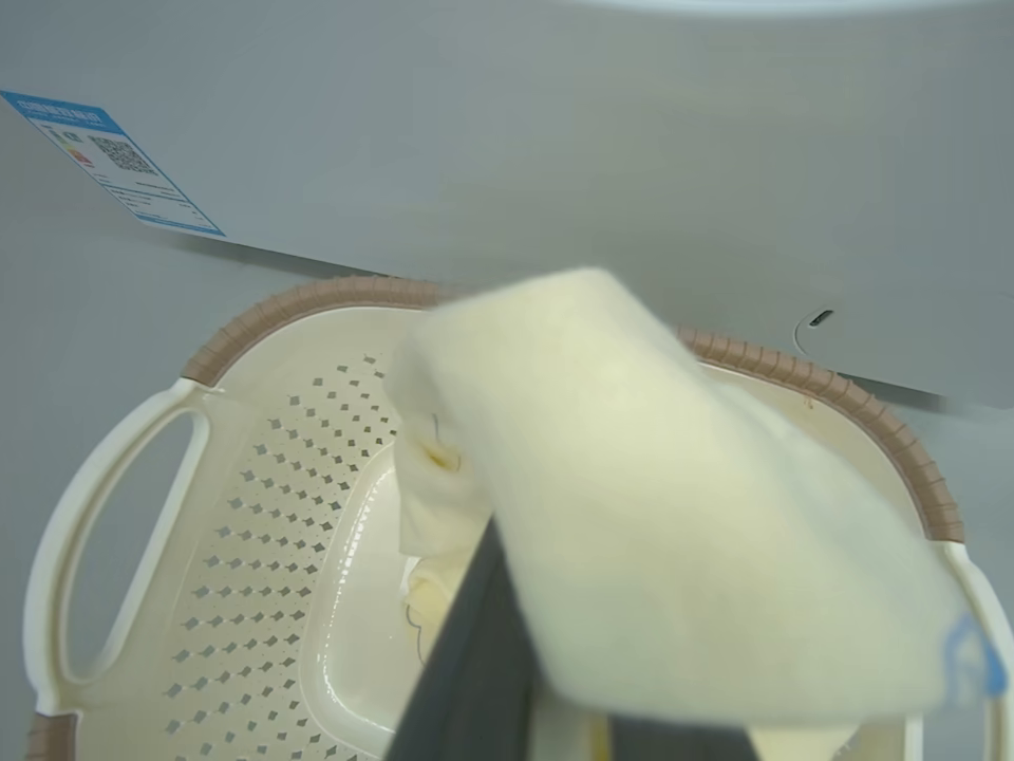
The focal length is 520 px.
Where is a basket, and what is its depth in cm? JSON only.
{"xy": [214, 683], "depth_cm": 22.8}
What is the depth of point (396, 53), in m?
0.173
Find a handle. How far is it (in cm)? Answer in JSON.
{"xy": [172, 403], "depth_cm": 19.1}
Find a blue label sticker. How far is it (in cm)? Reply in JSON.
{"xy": [82, 130], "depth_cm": 26.3}
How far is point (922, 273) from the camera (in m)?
0.206
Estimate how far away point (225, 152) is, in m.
0.251
